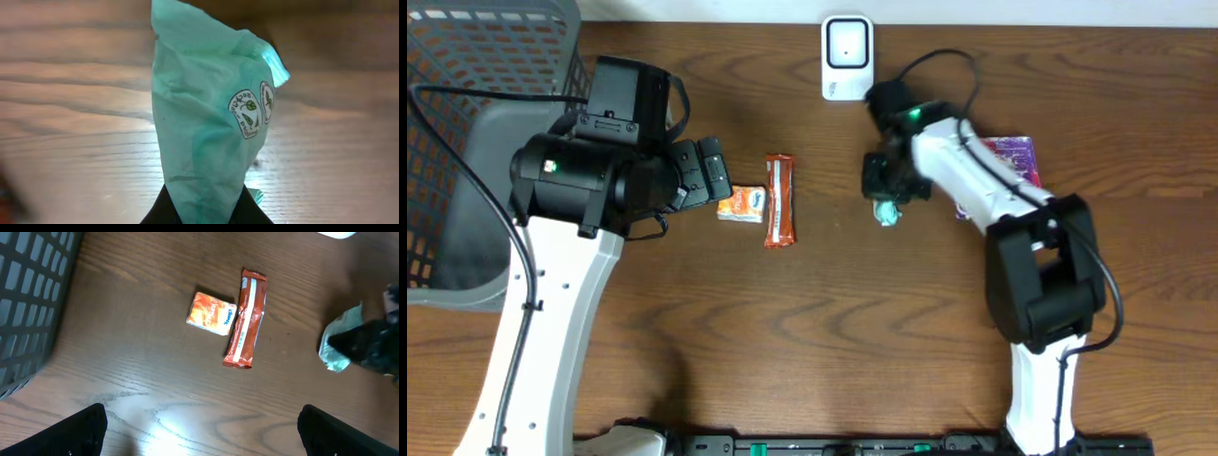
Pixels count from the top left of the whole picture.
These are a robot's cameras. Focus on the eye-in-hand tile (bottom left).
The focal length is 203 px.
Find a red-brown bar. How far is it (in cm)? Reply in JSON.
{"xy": [246, 320], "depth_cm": 34.6}
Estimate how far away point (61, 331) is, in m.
0.332
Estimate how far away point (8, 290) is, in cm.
19.4
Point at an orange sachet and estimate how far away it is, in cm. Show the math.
Pixel: (211, 312)
Endpoints: (191, 306), (232, 321)
Apparent span = sqrt((232 - 191)^2 + (321 - 306)^2) = 44 px
Real span: about 7.4 cm
Distance = focal length * real span / apparent span = 203 * 7.4 / 44 = 34.1 cm
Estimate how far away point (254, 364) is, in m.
0.381
